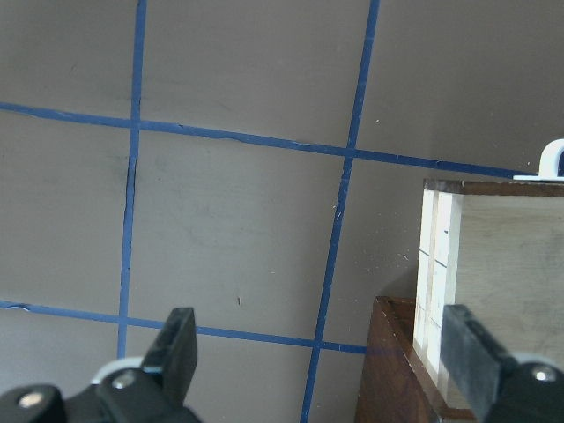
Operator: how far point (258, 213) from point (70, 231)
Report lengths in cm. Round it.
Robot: 22cm
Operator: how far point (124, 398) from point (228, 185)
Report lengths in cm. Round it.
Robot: 38cm
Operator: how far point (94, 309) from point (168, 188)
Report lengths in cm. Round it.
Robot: 17cm
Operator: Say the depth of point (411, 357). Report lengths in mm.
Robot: 364mm
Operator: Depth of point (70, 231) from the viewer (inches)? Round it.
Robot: 18in
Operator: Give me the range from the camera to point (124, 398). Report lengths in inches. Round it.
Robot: 3in
